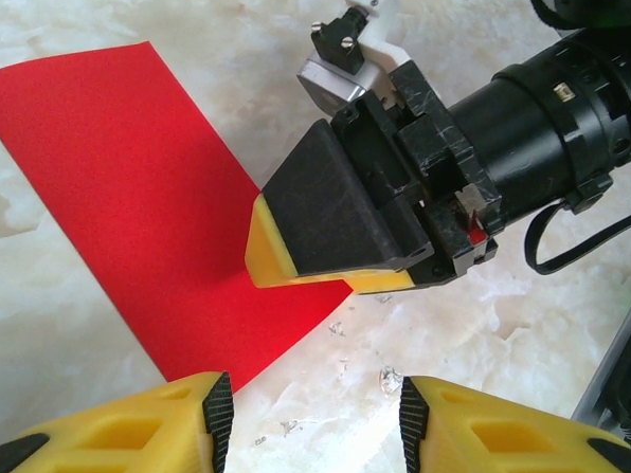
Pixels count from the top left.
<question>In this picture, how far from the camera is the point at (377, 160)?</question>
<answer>14.9 centimeters.</answer>
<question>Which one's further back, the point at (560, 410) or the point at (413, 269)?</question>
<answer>The point at (560, 410).</answer>
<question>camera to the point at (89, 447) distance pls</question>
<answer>6.4 centimeters.</answer>
